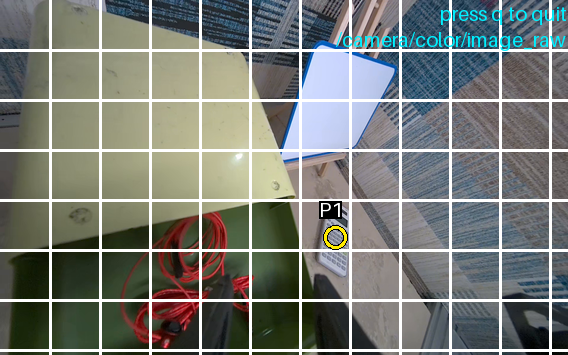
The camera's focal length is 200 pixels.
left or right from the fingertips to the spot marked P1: Right
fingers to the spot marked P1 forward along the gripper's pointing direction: 29.5 cm
